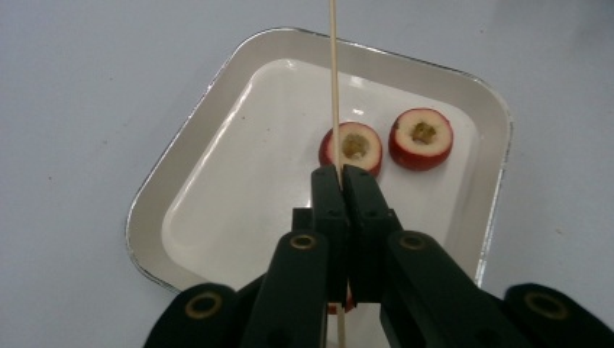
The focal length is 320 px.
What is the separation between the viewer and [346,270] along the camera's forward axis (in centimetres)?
8.1

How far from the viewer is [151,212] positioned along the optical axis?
15.0cm

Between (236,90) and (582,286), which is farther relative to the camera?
(236,90)

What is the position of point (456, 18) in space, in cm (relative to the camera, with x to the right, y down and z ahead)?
(9.7, -10.1, 20.2)

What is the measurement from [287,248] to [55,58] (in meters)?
0.241

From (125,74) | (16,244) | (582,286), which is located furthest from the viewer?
(125,74)

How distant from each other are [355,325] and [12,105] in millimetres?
244

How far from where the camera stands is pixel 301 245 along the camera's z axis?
0.231ft

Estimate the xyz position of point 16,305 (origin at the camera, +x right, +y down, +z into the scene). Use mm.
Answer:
(-138, 62, 148)

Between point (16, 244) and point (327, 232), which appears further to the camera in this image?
point (16, 244)

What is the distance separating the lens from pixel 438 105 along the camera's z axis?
17.3 cm

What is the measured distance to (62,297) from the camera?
0.148 meters

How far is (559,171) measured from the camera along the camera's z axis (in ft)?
0.509

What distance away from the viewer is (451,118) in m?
0.169

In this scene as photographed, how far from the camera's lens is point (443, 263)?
6.3 centimetres

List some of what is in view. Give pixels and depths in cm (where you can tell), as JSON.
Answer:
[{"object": "white tray", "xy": [248, 180], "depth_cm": 16.3}, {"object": "thin wooden skewer", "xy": [333, 80]}]

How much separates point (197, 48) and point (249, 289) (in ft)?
0.612

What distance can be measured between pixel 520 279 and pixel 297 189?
0.108 metres
